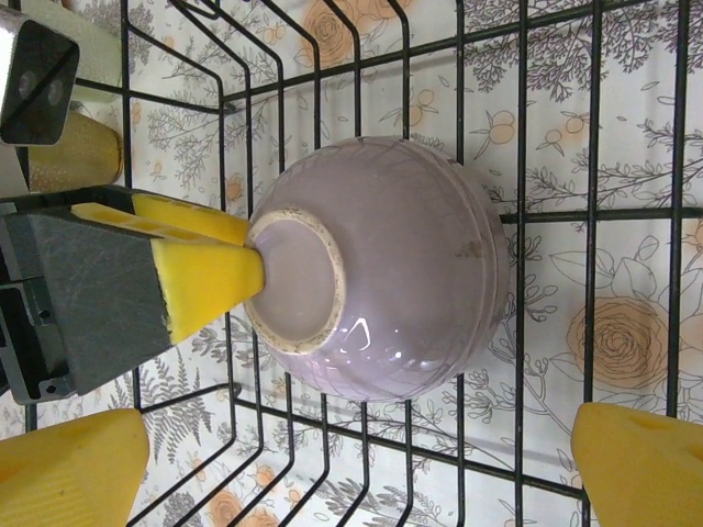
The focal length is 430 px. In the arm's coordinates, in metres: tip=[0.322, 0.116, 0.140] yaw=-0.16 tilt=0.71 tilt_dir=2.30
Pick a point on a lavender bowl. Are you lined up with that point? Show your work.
Lavender bowl: pixel (377, 235)
Going straight down, the gripper lands at: (461, 364)
Offset right in the picture ≈ -0.015 m
Offset up in the picture ≈ 0.043 m
Picture right, in the arm's axes = (cos(yaw), sin(yaw)) = (cos(-0.16), sin(-0.16)) = (0.987, -0.159)
Picture up, in the arm's axes = (-sin(yaw), cos(yaw)) = (0.159, 0.987)
Move = offset right · picture right + offset up · picture up = -0.015 · (0.987, -0.159) + 0.043 · (0.159, 0.987) = (-0.008, 0.045) m
New position = tip + move = (0.322, 0.116) + (-0.008, 0.045) = (0.314, 0.161) m
Distance to move = √((-0.008)² + 0.045²) = 0.046 m
Lined up (within 0.02 m)? 0.046 ≥ 0.02, so no
